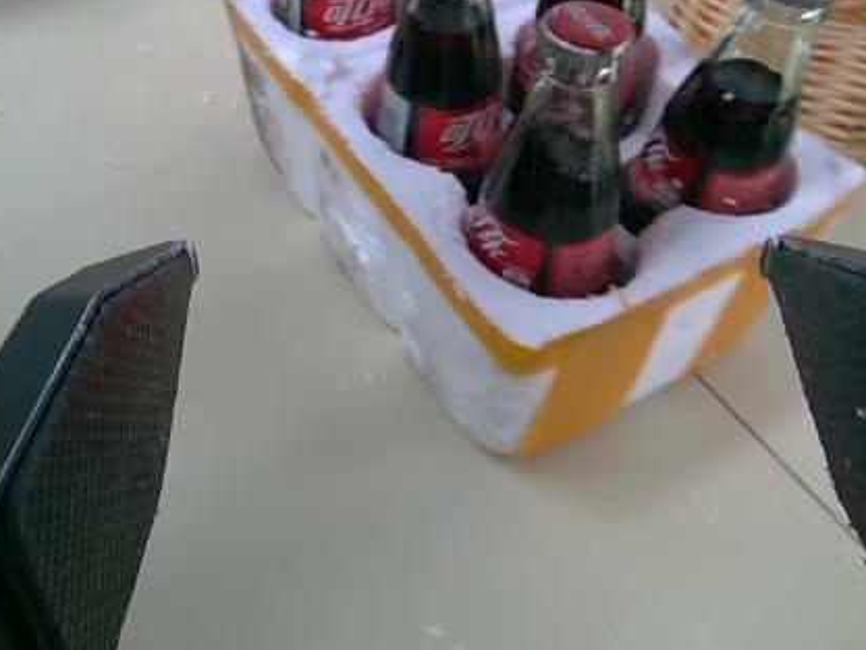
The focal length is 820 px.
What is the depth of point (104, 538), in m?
0.07
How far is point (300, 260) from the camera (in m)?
0.41
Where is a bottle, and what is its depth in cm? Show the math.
Position in the image: (543, 229)
Opposite edges: (540, 294), (558, 6)
Size in pixels = √((558 - 540)² + (294 - 6)²) = 289 px
Real size ≈ 9.6 cm
Distance = focal length × real size / size in pixels = 820 × 9.6 / 289 = 27.2 cm
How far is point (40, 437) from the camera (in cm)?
6.2
